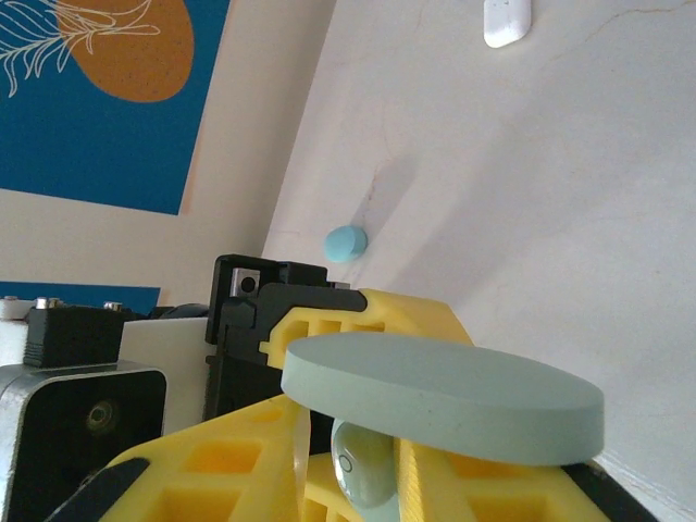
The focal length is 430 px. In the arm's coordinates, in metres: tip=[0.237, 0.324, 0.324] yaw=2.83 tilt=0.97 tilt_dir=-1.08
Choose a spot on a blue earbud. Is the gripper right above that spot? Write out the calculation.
Blue earbud: at (345, 240)
Going straight down, the gripper lands at: (659, 353)
Gap right in the picture ≈ -0.305 m
Gap up in the picture ≈ 0.120 m
Picture right, in the arm's axes = (cos(yaw), sin(yaw)) = (cos(2.83), sin(2.83)) = (-0.952, 0.307)
Picture up, in the arm's axes = (-sin(yaw), cos(yaw)) = (-0.307, -0.952)
Move = gap right × picture right + gap up × picture up = -0.305 × (-0.952, 0.307) + 0.120 × (-0.307, -0.952) = (0.254, -0.208) m
Goal = tip + move = (0.237, 0.324) + (0.254, -0.208) = (0.491, 0.116) m
Distance to move = √(0.254² + (-0.208)²) = 0.328 m
Lined up (within 0.02 m)? 0.328 ≥ 0.02, so no
